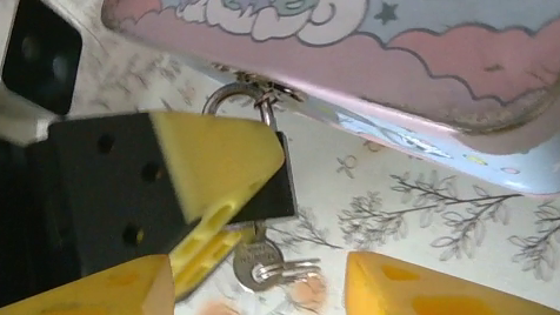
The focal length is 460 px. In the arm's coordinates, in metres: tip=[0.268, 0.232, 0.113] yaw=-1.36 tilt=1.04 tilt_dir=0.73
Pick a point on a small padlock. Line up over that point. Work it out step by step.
Small padlock: at (275, 203)
Going straight down, the gripper lands at: (290, 279)
Offset right in the image: about -0.025 m
Offset up in the image: about 0.024 m
Image right, in the arm's axes = (cos(yaw), sin(yaw)) = (cos(-1.36), sin(-1.36)) = (0.209, -0.978)
Image up, in the arm's axes = (-sin(yaw), cos(yaw)) = (0.978, 0.209)
Move = offset right * image right + offset up * image up = -0.025 * (0.209, -0.978) + 0.024 * (0.978, 0.209) = (0.018, 0.029) m
New position = tip + move = (0.268, 0.232) + (0.018, 0.029) = (0.286, 0.261) m
Length of the move = sqrt(0.018^2 + 0.029^2) = 0.034 m
Lined up to begin with (within 0.02 m)? 0.034 >= 0.02, so no
